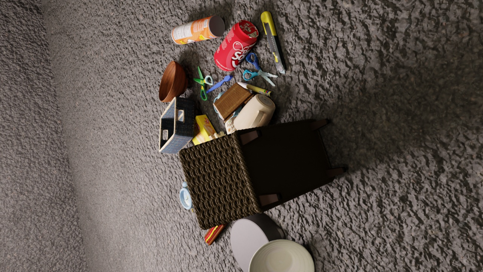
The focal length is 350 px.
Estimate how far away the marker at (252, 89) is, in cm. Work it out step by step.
Opposite edges: (237, 83), (272, 94)
Real size across the view: about 10.3 cm
Size in the image = sqrt((272 - 237)^2 + (94 - 83)^2) = 37 px
Distance from the camera = focal length * real size / size in the image = 350 * 10.3 / 37 = 97.4 cm
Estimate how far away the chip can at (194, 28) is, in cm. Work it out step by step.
Opposite edges: (171, 37), (224, 24)
Real size across the view: about 17.3 cm
Size in the image = sqrt((224 - 171)^2 + (37 - 24)^2) = 55 px
Distance from the camera = focal length * real size / size in the image = 350 * 17.3 / 55 = 110.1 cm
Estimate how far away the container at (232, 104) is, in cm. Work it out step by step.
Opposite edges: (219, 115), (247, 89)
Real size across the view: about 10.8 cm
Size in the image = sqrt((247 - 219)^2 + (115 - 89)^2) = 38 px
Distance from the camera = focal length * real size / size in the image = 350 * 10.8 / 38 = 99.5 cm
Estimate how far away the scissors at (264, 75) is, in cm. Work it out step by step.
Opposite edges: (244, 70), (277, 77)
Real size across the view: about 9.2 cm
Size in the image = sqrt((277 - 244)^2 + (77 - 70)^2) = 34 px
Distance from the camera = focal length * real size / size in the image = 350 * 9.2 / 34 = 94.7 cm
